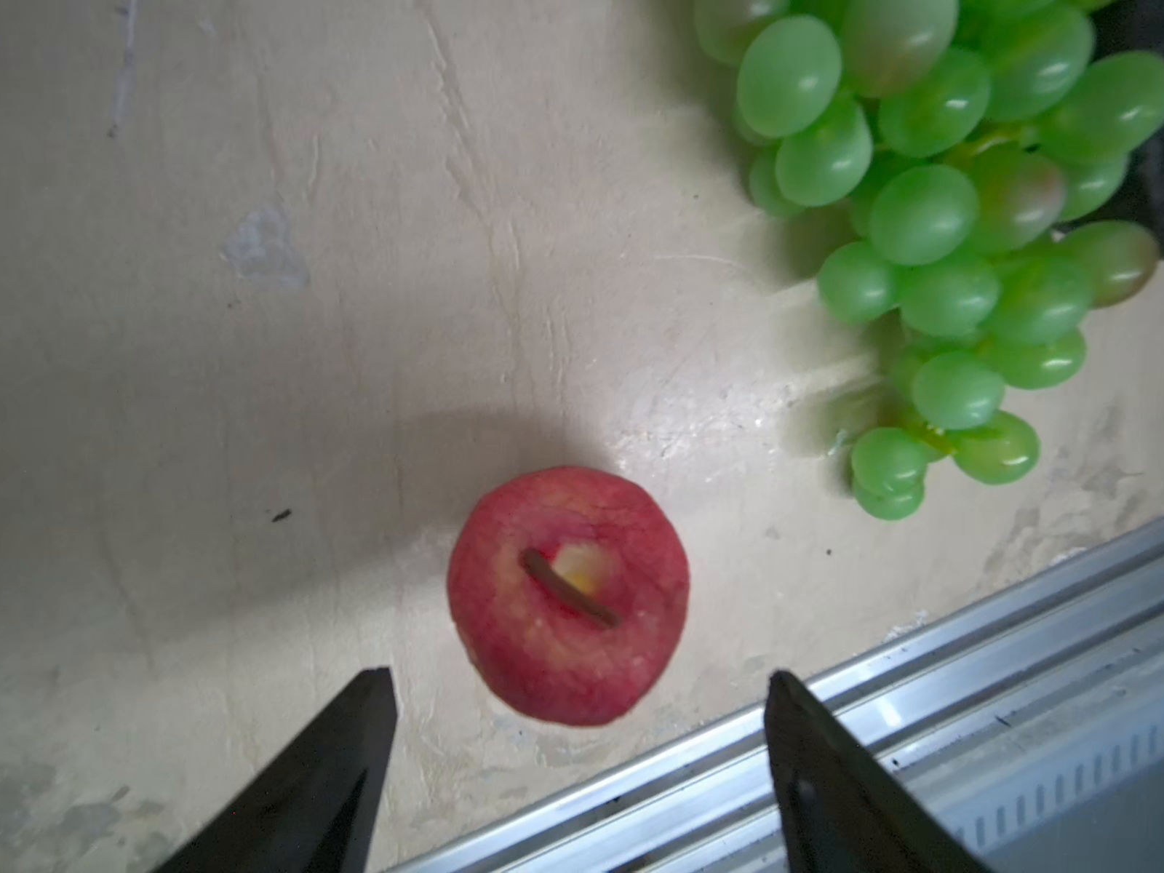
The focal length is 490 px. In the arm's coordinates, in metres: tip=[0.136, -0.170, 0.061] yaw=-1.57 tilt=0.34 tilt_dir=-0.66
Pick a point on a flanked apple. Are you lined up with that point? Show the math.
Flanked apple: pixel (570, 568)
Going straight down, the gripper lands at: (564, 673)
Error right in the picture ≈ 0.003 m
Error up in the picture ≈ 0.017 m
Picture right, in the arm's axes = (cos(yaw), sin(yaw)) = (cos(-1.57), sin(-1.57)) = (0.001, -1.000)
Picture up, in the arm's axes = (-sin(yaw), cos(yaw)) = (1.000, 0.001)
Move = error right × picture right + error up × picture up = 0.003 × (0.001, -1.000) + 0.017 × (1.000, 0.001) = (0.017, -0.003) m
Target = tip + move = (0.136, -0.170) + (0.017, -0.003) = (0.153, -0.173) m
Distance to move = √(0.017² + (-0.003)²) = 0.017 m
Lined up (within 0.02 m)? 0.017 < 0.02, so yes
